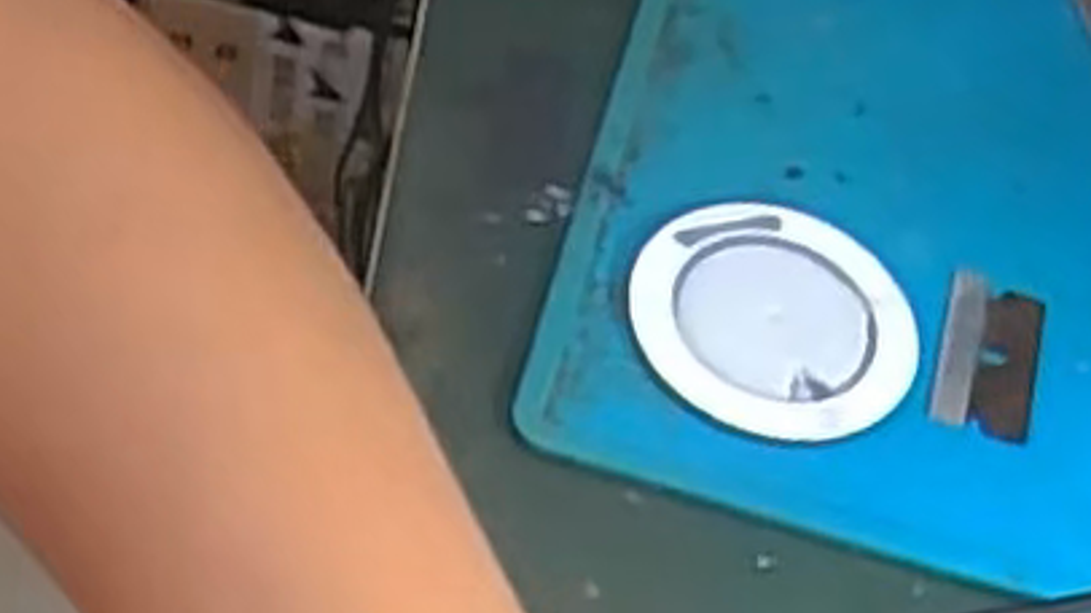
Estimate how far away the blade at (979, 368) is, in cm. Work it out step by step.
Edges: (1014, 290), (986, 437)
Real size ≈ 3.0 cm
Apparent size = √((1014 - 986)² + (437 - 290)²) = 150 px
Focal length ≈ 1810 px
Depth = focal length × real size / apparent size = 1810 × 3.0 / 150 = 36.2 cm
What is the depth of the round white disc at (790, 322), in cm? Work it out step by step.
Edges: (627, 318), (916, 318)
Real size ≈ 5.7 cm
Apparent size = 916 - 627 = 289 px
Depth = focal length × real size / apparent size = 1810 × 5.7 / 289 = 35.7 cm
